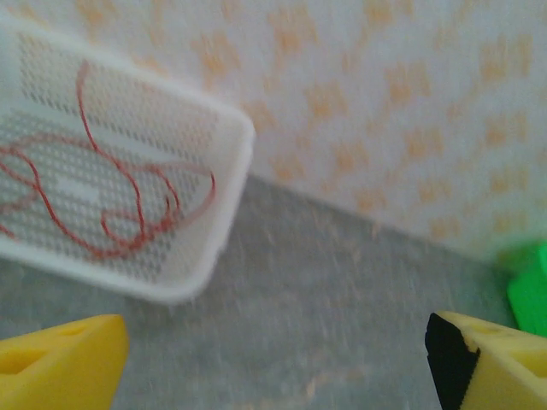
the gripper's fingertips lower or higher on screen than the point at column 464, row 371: higher
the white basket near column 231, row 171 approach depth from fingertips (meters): 0.292
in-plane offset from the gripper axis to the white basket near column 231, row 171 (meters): left 0.049; down 0.059
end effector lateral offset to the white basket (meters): left 0.049
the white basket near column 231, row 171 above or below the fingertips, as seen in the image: above
